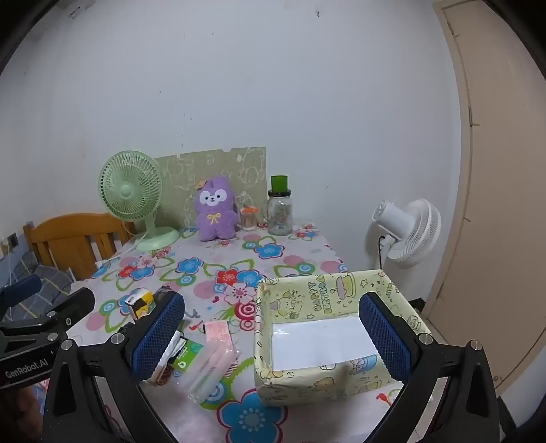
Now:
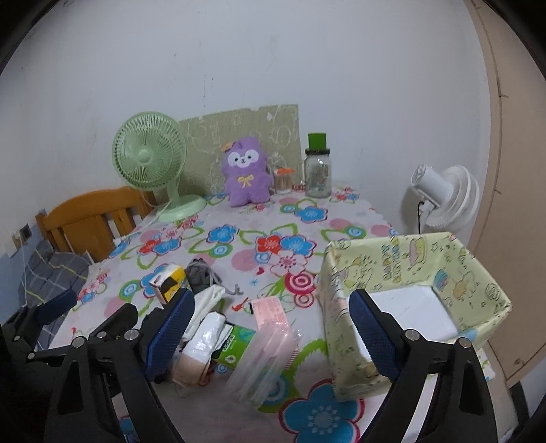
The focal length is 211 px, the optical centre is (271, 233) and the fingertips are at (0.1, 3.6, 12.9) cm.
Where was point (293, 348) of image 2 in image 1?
[232, 361]
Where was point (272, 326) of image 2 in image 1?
[217, 343]
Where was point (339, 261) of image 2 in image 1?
[270, 294]
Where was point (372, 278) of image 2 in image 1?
[303, 309]
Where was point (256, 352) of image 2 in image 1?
[202, 361]
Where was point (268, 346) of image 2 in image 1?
[212, 358]
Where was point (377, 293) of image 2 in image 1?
[310, 322]
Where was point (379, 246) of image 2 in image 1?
[305, 282]
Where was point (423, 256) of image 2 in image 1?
[352, 291]
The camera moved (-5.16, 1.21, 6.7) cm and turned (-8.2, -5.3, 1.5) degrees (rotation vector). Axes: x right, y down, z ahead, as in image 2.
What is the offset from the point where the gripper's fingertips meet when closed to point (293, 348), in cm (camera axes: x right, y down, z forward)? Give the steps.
In image 1: (232, 361)
Lens distortion: too large to triangulate
Estimated depth ≈ 21.7 cm
Right of the camera ≈ 2.6 cm
Down from the camera ≈ 13.3 cm
Offset = (right, down, depth) - fingertips = (2.6, 13.3, 21.7) - (0.1, 3.6, 12.9) = (2.5, 9.7, 8.8) cm
Between the fingers? no
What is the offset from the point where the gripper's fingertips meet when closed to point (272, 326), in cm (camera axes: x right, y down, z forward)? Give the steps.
In image 1: (217, 343)
Lens distortion: too large to triangulate
Estimated depth ≈ 24.1 cm
Right of the camera ≈ 0.1 cm
Down from the camera ≈ 11.4 cm
Offset = (right, down, depth) - fingertips = (0.1, 11.4, 24.1) - (0.1, 3.6, 12.9) = (0.0, 7.8, 11.2) cm
Between the fingers? no
